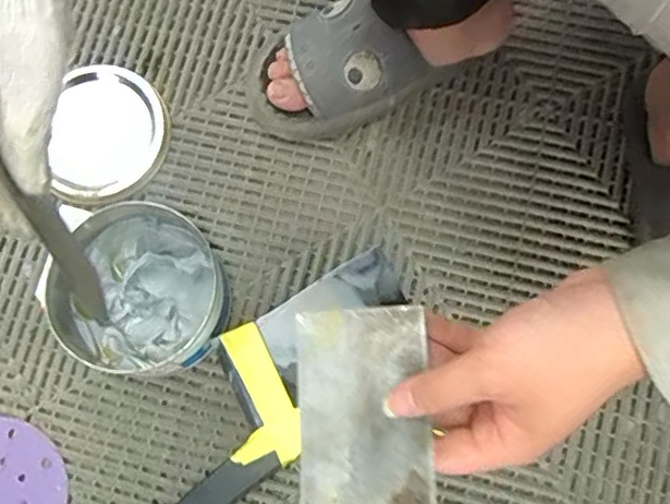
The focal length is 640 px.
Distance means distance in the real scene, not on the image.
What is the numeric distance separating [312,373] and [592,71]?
47.2 cm

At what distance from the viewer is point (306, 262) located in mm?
639

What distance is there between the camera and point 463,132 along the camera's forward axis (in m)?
0.66

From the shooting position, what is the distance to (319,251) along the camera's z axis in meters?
0.64

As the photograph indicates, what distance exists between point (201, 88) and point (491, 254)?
350mm

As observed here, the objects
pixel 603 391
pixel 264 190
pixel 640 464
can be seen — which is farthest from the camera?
pixel 264 190

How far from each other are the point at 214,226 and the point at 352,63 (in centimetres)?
20.9

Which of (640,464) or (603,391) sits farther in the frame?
(640,464)

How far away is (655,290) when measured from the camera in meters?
0.28

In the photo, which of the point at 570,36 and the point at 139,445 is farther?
the point at 570,36

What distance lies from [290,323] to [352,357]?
211 mm

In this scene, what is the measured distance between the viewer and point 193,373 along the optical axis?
612mm

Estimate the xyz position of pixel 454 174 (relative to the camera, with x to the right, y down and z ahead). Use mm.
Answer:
(120, -78, 656)

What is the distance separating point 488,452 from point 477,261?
324 millimetres

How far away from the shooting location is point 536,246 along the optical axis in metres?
0.63

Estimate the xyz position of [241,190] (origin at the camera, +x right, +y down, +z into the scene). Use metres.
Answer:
(-0.098, -0.063, 0.663)

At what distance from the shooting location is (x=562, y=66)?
66.6 centimetres

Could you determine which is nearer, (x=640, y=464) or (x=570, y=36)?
(x=640, y=464)

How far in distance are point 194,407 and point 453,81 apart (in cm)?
41.9

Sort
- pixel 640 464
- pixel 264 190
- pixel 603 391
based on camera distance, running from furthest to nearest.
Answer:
pixel 264 190, pixel 640 464, pixel 603 391

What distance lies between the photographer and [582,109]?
0.65m

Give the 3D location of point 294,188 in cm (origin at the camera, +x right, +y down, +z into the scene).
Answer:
(-4.2, -6.5, 66.3)

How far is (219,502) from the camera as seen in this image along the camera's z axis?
53.6cm
